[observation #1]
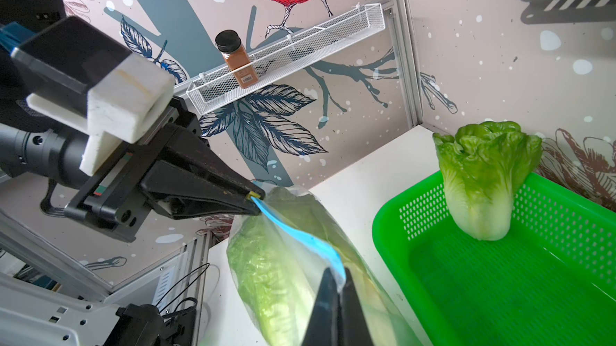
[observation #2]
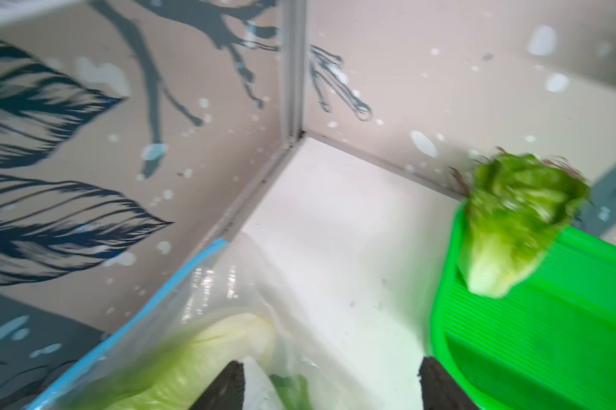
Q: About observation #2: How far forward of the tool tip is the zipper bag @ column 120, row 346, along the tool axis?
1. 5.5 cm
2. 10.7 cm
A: 2. 10.7 cm
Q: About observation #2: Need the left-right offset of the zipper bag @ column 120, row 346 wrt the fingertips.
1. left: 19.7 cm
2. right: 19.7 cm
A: 1. left: 19.7 cm
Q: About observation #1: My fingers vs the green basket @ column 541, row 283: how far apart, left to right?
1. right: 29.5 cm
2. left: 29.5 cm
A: 1. right: 29.5 cm
